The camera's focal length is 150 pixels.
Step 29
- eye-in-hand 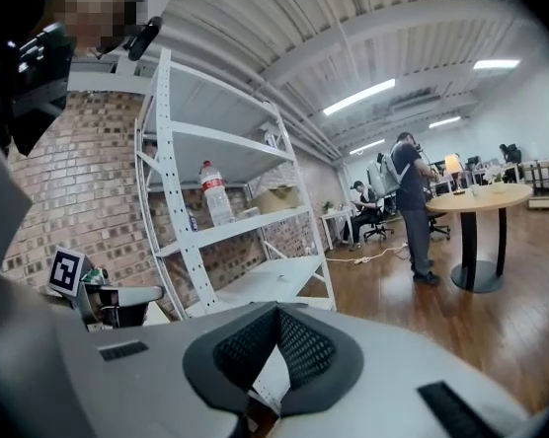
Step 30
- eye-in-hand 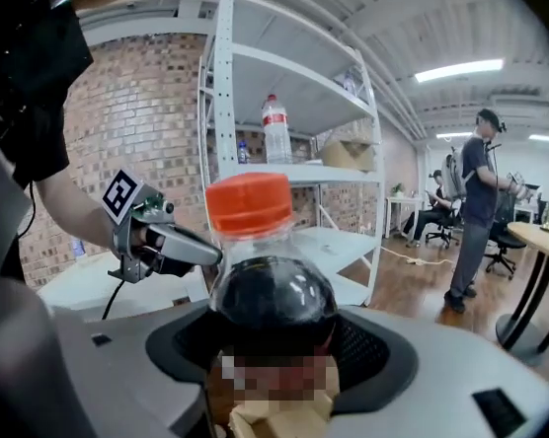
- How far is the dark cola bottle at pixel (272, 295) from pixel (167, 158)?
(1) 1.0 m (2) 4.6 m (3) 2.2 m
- (1)
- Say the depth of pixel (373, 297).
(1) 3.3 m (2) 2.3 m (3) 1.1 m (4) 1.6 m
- (3)
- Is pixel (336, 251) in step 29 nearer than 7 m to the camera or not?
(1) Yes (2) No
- (1)
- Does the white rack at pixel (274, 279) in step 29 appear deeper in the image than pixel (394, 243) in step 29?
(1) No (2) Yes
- (1)
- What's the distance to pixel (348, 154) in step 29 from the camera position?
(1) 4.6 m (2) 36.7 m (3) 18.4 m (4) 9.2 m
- (1)
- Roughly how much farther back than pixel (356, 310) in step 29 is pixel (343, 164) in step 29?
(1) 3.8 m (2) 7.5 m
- (1)
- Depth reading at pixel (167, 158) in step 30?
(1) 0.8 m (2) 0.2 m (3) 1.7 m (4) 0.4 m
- (1)
